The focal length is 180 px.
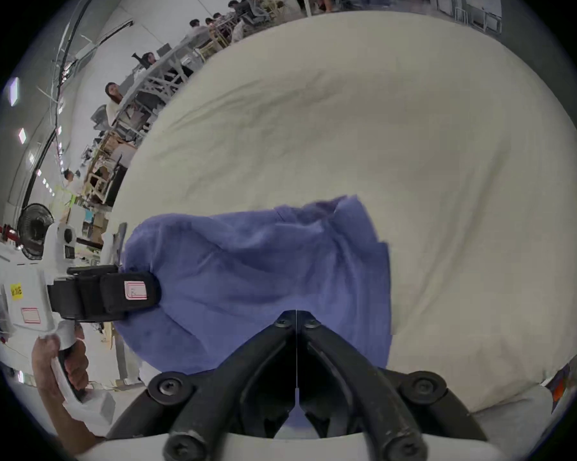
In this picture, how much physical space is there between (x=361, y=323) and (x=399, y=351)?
1.91 inches

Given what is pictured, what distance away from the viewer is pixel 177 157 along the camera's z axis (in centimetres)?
36.4

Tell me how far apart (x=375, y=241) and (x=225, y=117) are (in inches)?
14.85

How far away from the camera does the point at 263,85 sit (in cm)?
32.2

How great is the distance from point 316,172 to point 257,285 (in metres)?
0.14

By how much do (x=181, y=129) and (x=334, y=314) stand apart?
573mm

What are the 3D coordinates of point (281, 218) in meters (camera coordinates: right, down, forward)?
(-0.007, -0.012, 0.190)

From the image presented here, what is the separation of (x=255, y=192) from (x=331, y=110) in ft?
0.54

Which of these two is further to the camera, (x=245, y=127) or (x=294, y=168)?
(x=245, y=127)

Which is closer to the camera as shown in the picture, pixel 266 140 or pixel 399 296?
pixel 399 296

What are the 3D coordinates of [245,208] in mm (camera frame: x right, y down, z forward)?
(-55, -28, 228)

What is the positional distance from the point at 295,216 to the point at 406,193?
11.7 centimetres

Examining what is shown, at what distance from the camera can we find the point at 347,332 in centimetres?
13.5

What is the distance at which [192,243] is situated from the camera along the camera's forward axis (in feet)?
0.67

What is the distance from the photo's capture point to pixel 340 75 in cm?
24.6

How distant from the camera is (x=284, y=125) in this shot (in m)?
0.25

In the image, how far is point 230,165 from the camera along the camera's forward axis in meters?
0.27

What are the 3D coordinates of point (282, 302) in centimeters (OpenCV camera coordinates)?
(-0.6, 6.7, 16.2)

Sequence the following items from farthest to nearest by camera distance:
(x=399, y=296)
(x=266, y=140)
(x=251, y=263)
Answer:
1. (x=266, y=140)
2. (x=251, y=263)
3. (x=399, y=296)

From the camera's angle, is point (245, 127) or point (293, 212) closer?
point (293, 212)

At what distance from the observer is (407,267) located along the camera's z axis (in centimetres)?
13.8

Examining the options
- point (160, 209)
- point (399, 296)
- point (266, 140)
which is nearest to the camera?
point (399, 296)

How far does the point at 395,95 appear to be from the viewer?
0.19 m
